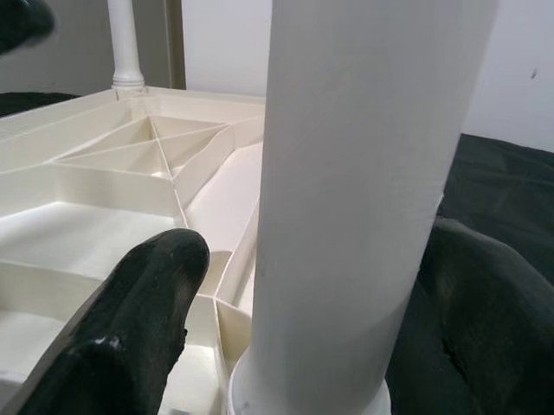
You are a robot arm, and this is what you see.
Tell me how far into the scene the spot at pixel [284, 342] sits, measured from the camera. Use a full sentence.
From the viewpoint of this photo, the spot at pixel [284, 342] is 7.7 cm away.
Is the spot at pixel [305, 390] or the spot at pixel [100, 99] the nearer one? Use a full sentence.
Of the spot at pixel [305, 390] and the spot at pixel [100, 99], the camera is closer to the spot at pixel [305, 390].
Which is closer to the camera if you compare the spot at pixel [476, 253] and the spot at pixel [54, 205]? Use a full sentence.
Out of the spot at pixel [476, 253] and the spot at pixel [54, 205], closest to the camera is the spot at pixel [476, 253].
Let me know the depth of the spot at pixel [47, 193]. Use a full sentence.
Relative to the camera, the spot at pixel [47, 193] sits at a depth of 27.0 cm.
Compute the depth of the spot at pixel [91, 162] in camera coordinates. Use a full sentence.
The picture puts the spot at pixel [91, 162] at a depth of 29.7 cm.
